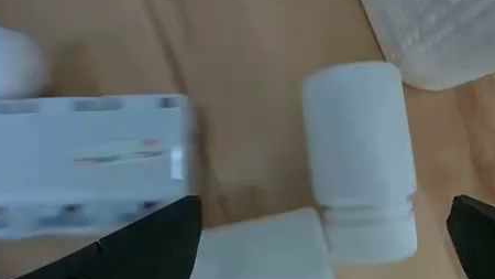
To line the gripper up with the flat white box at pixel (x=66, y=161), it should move 0.100 m left and 0.006 m up.
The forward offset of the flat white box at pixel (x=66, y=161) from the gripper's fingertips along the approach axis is 0.031 m.
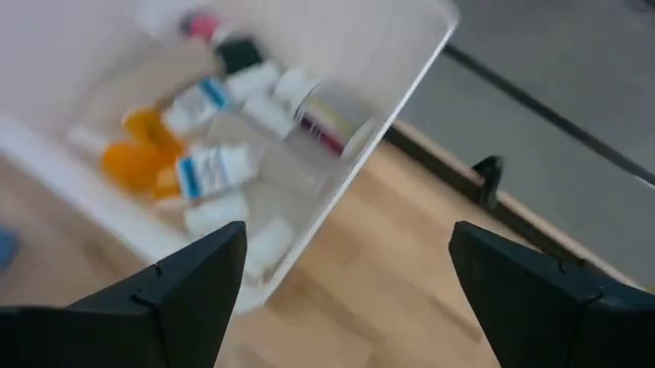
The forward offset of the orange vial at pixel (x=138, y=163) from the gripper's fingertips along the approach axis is 0.272 m.
